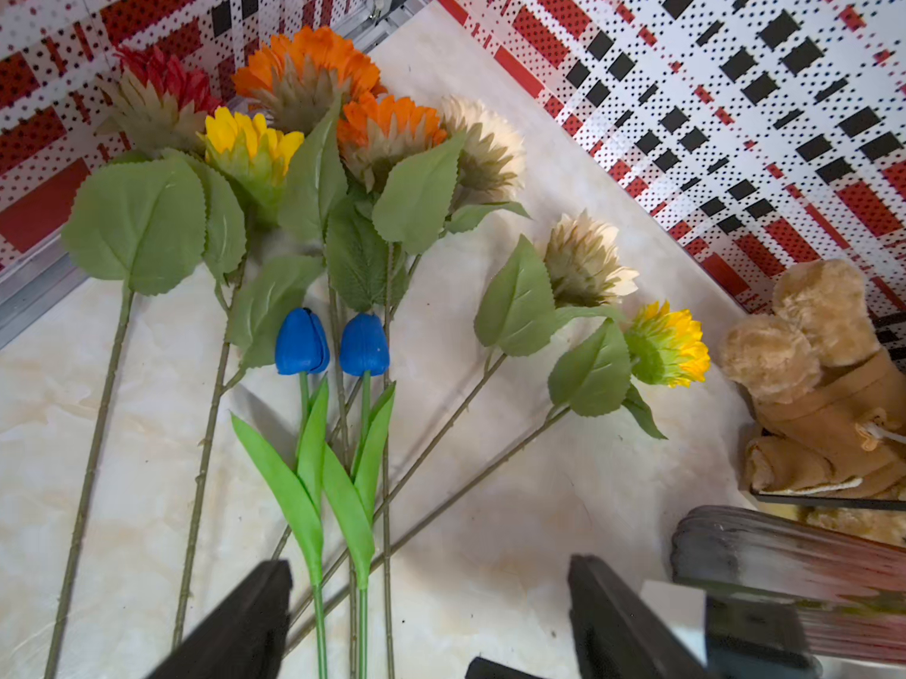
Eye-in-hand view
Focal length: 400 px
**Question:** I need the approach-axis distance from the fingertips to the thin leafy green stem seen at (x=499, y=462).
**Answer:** 19.1 centimeters.

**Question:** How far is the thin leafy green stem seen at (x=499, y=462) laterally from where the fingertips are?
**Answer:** Right: 5.8 centimeters.

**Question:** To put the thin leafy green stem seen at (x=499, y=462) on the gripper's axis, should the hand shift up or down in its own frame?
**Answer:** Down.

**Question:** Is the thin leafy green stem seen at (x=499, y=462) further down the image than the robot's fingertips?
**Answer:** No.

